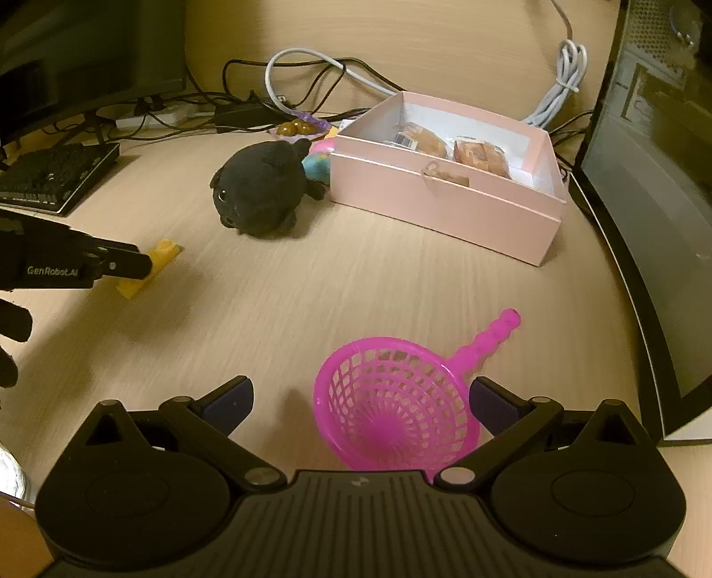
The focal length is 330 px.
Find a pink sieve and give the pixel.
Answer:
[391,414]

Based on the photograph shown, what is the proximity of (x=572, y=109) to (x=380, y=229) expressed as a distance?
370 millimetres

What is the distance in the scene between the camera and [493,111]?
15.18 inches

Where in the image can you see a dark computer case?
(645, 178)

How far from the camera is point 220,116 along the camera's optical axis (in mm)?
395

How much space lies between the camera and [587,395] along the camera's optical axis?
0.532 feet

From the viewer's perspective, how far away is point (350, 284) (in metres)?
0.22

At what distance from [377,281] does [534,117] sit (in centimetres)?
36.2

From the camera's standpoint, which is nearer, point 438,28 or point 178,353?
point 178,353

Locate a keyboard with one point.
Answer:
(53,178)

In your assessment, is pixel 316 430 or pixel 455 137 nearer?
pixel 316 430

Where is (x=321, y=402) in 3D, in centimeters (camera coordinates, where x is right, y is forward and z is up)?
(-1.0, 11.7, -4.3)

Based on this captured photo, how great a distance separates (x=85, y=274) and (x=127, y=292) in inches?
2.65

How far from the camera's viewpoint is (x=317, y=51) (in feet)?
1.23

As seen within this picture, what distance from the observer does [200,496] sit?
4.5cm

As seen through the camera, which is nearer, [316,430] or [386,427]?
[386,427]

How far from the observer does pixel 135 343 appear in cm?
18.0

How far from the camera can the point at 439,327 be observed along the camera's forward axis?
19.8cm

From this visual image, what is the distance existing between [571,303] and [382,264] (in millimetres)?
160

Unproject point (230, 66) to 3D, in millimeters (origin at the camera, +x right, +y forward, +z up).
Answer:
(-195, 415, 369)
